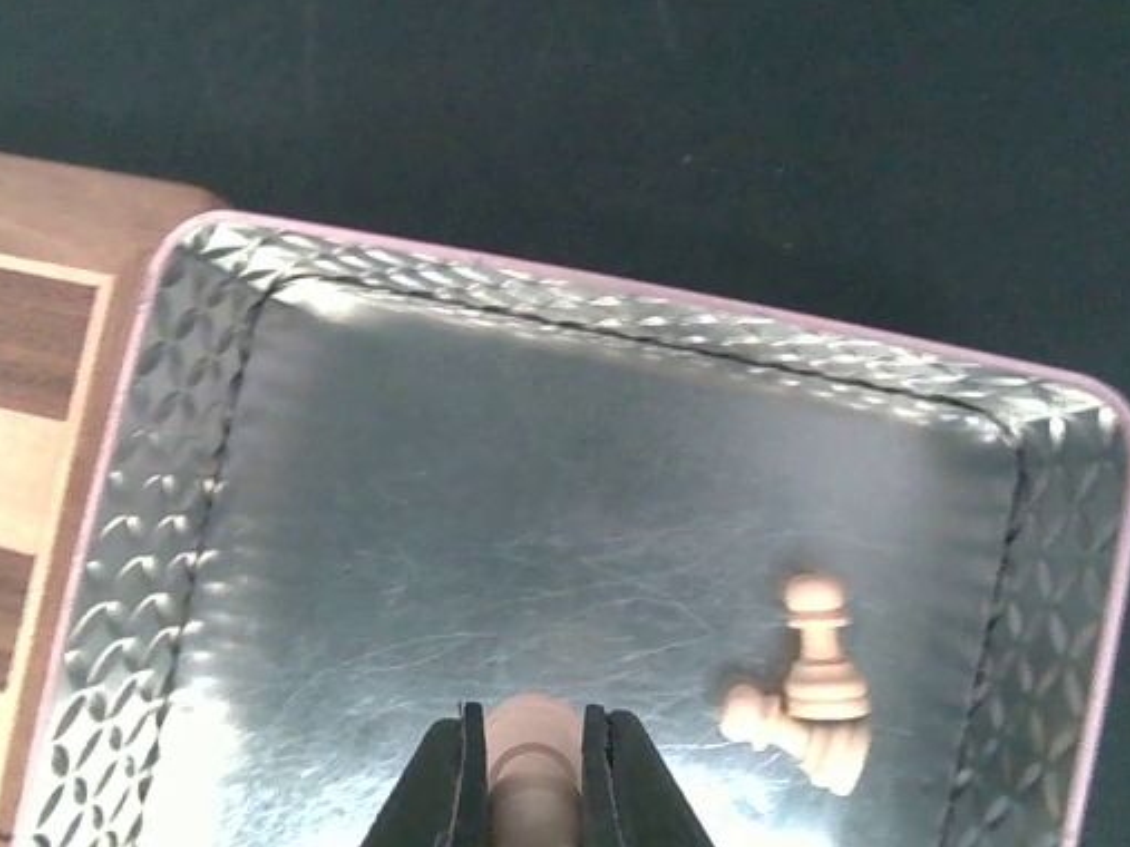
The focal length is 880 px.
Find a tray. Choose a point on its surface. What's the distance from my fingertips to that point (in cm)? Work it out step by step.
Where the fingertips would meet: pixel (531, 763), depth ≈ 9.6 cm
Tray: pixel (413, 480), depth ≈ 19.4 cm
Ahead = object depth − fingertip depth = 19.4 − 9.6 = 9.8 cm
Right of the fingertips ≈ -2.3 cm
Down from the fingertips ≈ -2.9 cm
Straight-line distance = √(ahead² + right² + down²) = √(9.8² + (-2.3)² + (-2.9)²) = 10.5 cm
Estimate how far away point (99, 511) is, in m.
0.156
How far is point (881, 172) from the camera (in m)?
0.185
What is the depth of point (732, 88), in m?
0.191
